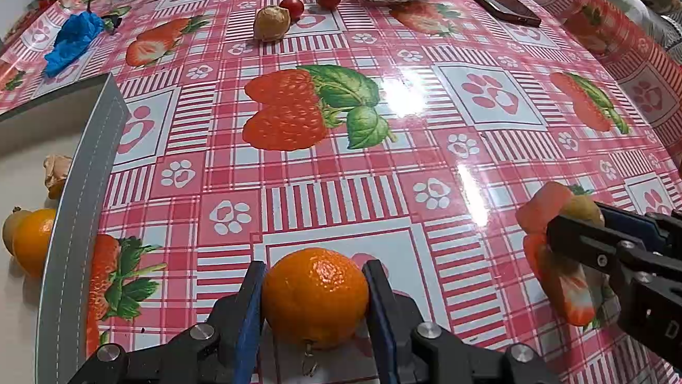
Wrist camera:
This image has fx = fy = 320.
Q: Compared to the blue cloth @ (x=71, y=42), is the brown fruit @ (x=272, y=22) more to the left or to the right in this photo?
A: right
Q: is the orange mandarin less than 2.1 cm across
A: no
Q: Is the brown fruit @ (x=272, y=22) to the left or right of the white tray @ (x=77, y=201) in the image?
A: right
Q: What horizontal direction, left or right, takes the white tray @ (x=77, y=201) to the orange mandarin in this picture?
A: right
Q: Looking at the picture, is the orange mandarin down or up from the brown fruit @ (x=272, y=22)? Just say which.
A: down
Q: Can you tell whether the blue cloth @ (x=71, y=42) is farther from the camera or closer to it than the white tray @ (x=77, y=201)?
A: farther
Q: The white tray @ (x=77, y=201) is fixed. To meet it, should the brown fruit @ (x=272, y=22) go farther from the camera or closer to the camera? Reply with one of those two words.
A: closer
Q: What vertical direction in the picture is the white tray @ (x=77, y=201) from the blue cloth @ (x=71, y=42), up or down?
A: down
